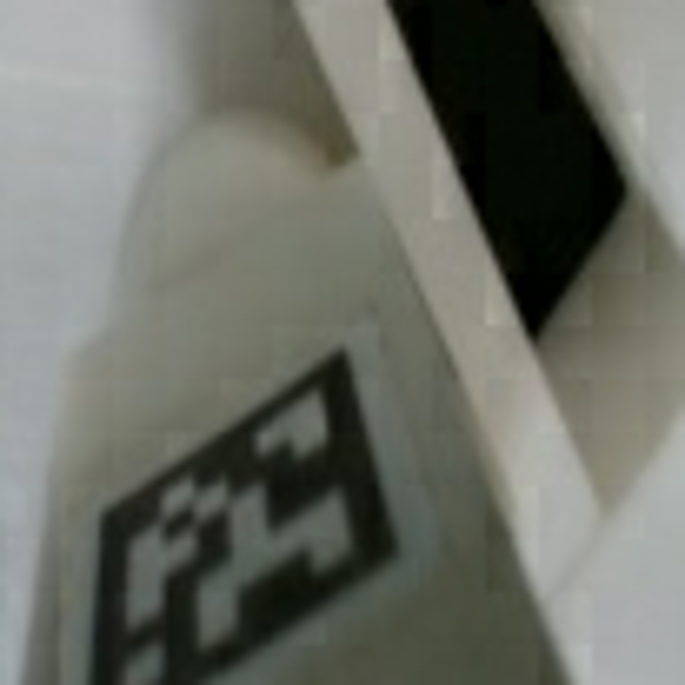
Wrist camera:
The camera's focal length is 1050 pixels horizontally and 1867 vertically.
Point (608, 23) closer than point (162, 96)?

Yes.

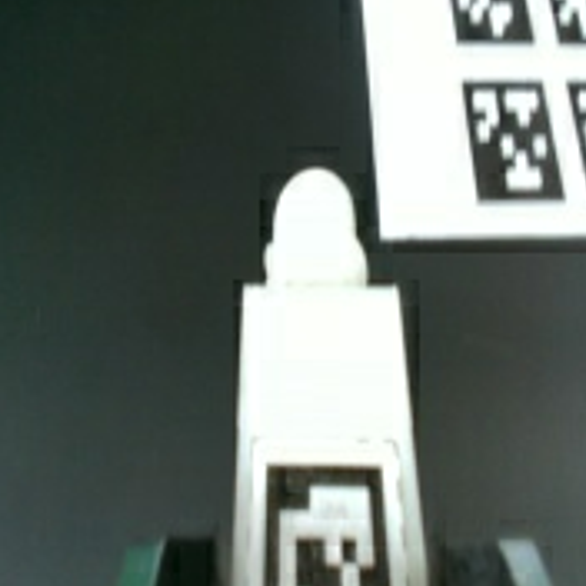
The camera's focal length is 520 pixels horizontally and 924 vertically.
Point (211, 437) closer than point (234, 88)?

Yes.

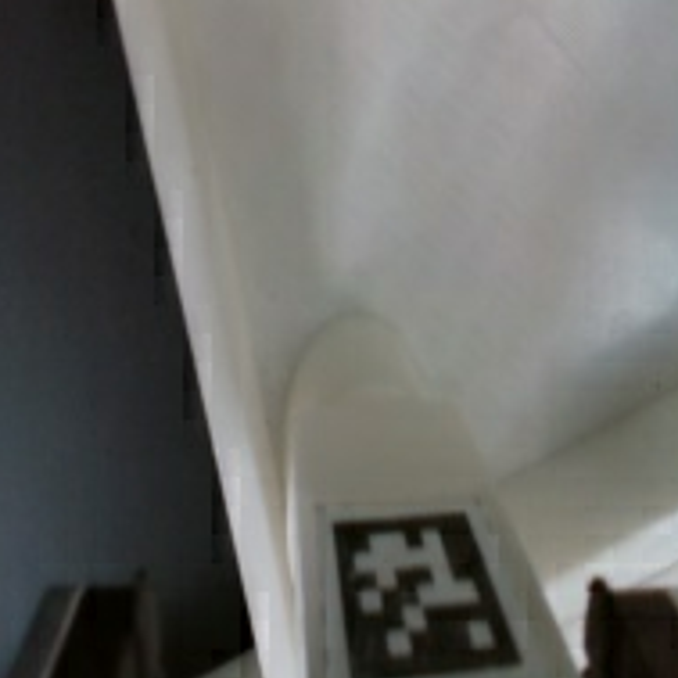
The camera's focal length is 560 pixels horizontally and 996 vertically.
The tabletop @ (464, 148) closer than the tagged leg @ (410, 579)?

No.

